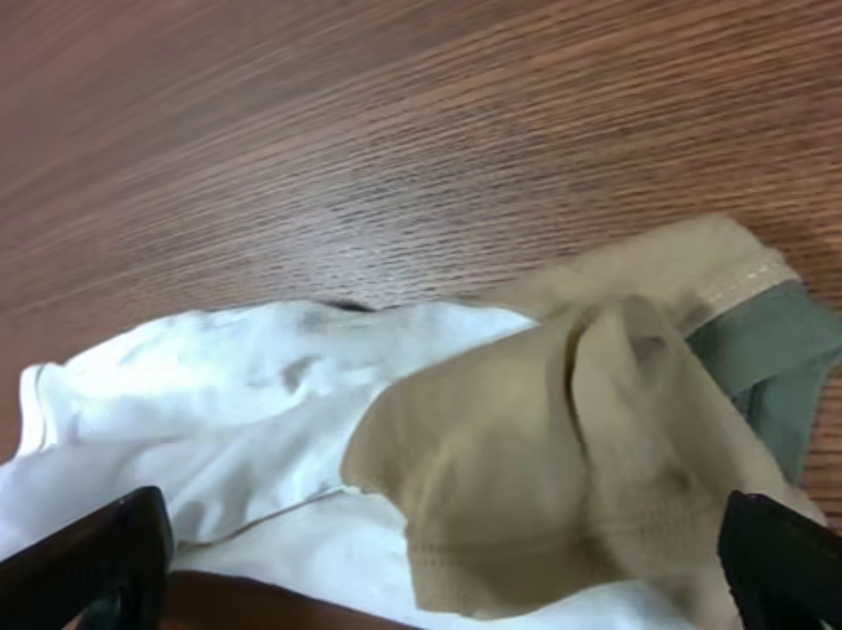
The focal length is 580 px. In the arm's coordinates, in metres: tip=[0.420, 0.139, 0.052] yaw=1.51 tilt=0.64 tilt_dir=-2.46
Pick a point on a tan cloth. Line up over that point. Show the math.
Tan cloth: at (559, 451)
Going straight down, the gripper lands at: (537, 466)
Offset right in the image ≈ 0.005 m
Offset up in the image ≈ 0.003 m
Image right, in the arm's axes = (cos(yaw), sin(yaw)) = (cos(1.51), sin(1.51)) = (0.061, 0.998)
Image up, in the arm's axes = (-sin(yaw), cos(yaw)) = (-0.998, 0.061)
Move = offset right × image right + offset up × image up = 0.005 × (0.061, 0.998) + 0.003 × (-0.998, 0.061) = (-0.003, 0.005) m
New position = tip + move = (0.420, 0.139) + (-0.003, 0.005) = (0.417, 0.144) m
Length of the move = √((-0.003)² + 0.005²) = 0.006 m
Lined up already (within 0.02 m)? 0.006 < 0.02, so yes
